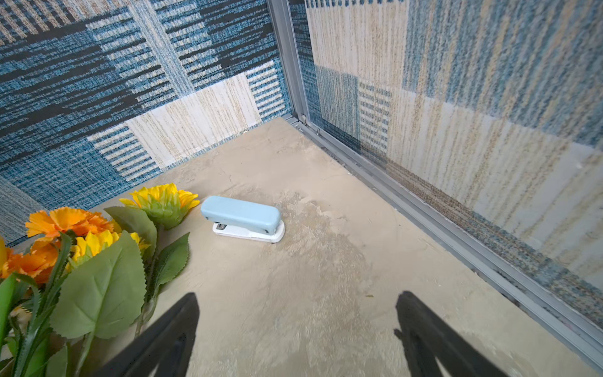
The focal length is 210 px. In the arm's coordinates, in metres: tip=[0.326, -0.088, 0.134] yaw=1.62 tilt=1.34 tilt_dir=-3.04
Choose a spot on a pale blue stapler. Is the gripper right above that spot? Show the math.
Pale blue stapler: pixel (243, 219)
Going straight down, the gripper lands at: (333, 374)
Gap right in the picture ≈ -0.089 m
Gap up in the picture ≈ 0.134 m
Picture right, in the arm's axes = (cos(yaw), sin(yaw)) = (cos(1.62), sin(1.62)) = (-0.049, 0.999)
Picture up, in the arm's axes = (-sin(yaw), cos(yaw)) = (-0.999, -0.049)
Move = gap right · picture right + gap up · picture up = -0.089 · (-0.049, 0.999) + 0.134 · (-0.999, -0.049) = (-0.130, -0.095) m
Goal = tip + move = (0.326, -0.088) + (-0.130, -0.095) = (0.196, -0.183) m
Distance to move = √((-0.130)² + (-0.095)²) = 0.161 m
Lined up (within 0.02 m)? 0.161 ≥ 0.02, so no
